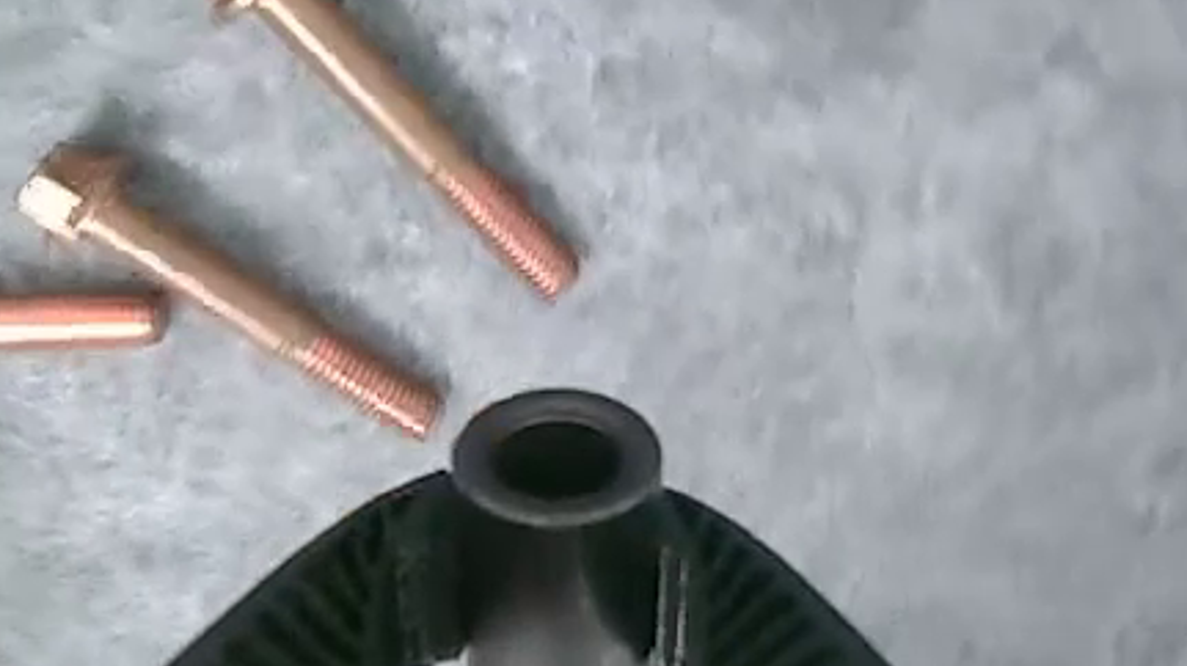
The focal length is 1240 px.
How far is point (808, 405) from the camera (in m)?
0.22
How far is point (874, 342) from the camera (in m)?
0.22
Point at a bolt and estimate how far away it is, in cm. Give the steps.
Location: (70, 194)
Endpoints: (37, 168), (433, 391)
Apparent size = √((433 - 37)² + (391 - 168)²) = 454 px
Physical size ≈ 7.2 cm
Distance from the camera = focal length × physical size / apparent size = 1240 × 7.2 / 454 = 19.7 cm
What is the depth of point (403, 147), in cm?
19.2
